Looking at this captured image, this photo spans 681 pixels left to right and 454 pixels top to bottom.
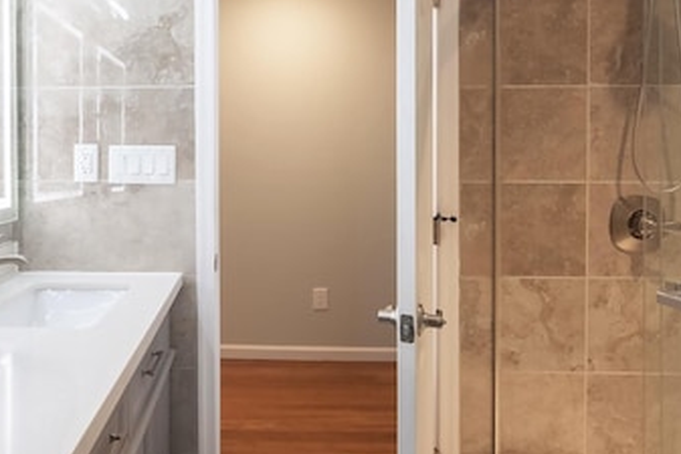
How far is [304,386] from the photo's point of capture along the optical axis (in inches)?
127

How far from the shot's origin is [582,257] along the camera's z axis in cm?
199

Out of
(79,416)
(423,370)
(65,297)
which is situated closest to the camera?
(79,416)

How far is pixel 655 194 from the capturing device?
5.83 feet

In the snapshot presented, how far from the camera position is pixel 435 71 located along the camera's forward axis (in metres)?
1.80

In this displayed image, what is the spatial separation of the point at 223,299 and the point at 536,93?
223 centimetres

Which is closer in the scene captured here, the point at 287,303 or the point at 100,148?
the point at 100,148

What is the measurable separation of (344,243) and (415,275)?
2.33 meters

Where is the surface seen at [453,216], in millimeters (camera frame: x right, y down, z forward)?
(334, -40, 1864)

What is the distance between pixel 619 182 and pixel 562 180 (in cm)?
17

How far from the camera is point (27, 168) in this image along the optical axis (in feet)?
5.56

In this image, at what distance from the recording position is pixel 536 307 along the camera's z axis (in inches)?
78.4

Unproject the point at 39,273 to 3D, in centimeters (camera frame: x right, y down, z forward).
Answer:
(-98, 16, 172)

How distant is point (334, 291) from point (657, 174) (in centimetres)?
208

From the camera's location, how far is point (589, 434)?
2.06 m

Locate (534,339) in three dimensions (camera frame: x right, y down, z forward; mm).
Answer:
(594, 350, 2004)

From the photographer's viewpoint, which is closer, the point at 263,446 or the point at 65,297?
the point at 65,297

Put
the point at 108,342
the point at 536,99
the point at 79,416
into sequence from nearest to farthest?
1. the point at 79,416
2. the point at 108,342
3. the point at 536,99

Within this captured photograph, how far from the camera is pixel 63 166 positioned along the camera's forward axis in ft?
5.59

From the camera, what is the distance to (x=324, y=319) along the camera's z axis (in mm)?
3547

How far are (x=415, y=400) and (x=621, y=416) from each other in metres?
1.14

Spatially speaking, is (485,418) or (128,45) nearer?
(128,45)

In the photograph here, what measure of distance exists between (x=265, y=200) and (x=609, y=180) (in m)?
1.93
